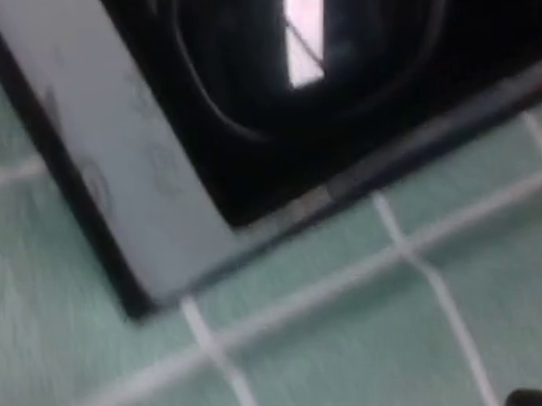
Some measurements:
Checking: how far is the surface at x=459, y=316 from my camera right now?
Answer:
0.223 meters
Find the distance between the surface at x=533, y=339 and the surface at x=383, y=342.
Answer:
0.042 meters
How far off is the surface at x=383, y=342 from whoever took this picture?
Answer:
0.212 meters
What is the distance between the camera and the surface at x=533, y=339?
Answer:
0.230 meters
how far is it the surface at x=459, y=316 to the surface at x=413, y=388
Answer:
0.023 meters
